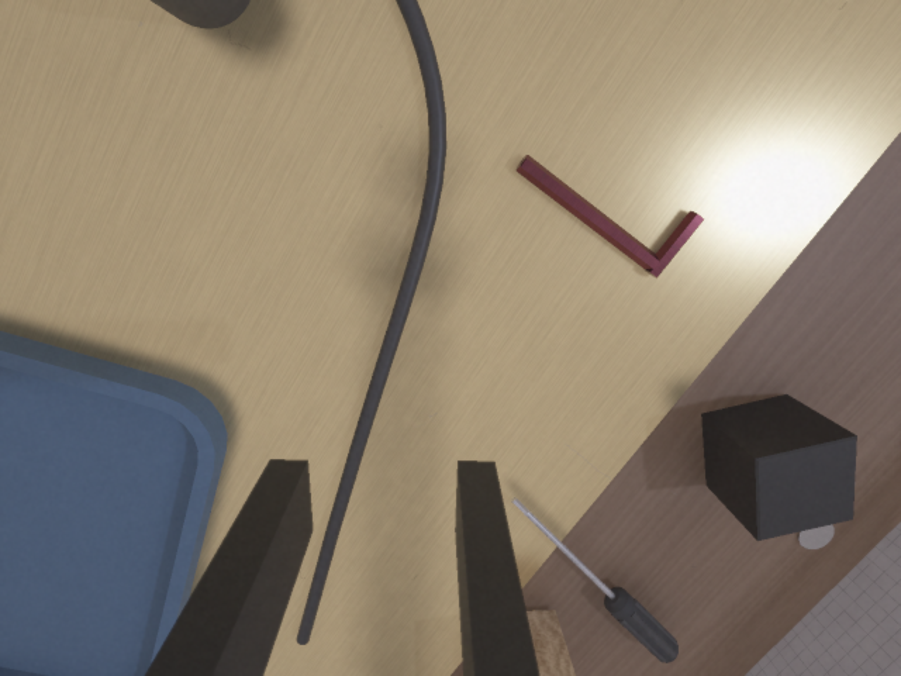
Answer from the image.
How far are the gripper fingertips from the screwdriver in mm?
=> The fingertips are 205 millimetres from the screwdriver.
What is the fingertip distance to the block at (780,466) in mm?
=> Distance is 176 millimetres.
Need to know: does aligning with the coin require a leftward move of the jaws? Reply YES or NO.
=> NO
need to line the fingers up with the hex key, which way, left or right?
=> Right, judging by the image.
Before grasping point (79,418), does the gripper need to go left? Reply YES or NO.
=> YES
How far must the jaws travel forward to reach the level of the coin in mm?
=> Roughly 119 millimetres ahead of the tips.
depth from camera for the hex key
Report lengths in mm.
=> Estimated at 200 millimetres.
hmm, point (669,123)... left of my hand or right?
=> Going by the photo, right.
